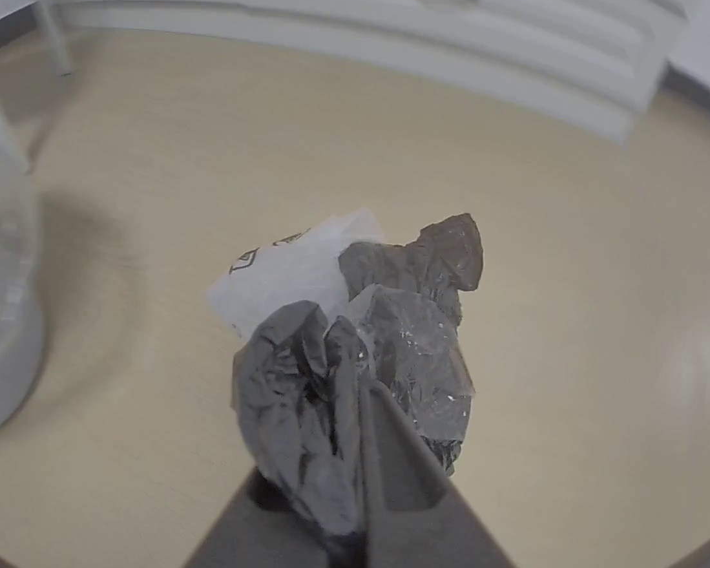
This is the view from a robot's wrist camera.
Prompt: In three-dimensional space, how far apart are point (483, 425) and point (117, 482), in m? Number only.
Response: 0.280

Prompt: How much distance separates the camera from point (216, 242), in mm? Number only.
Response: 317

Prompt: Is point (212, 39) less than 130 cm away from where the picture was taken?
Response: Yes

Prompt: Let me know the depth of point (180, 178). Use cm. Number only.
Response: 35.5

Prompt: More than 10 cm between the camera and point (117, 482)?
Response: Yes

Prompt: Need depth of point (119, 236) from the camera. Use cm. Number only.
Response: 30.7

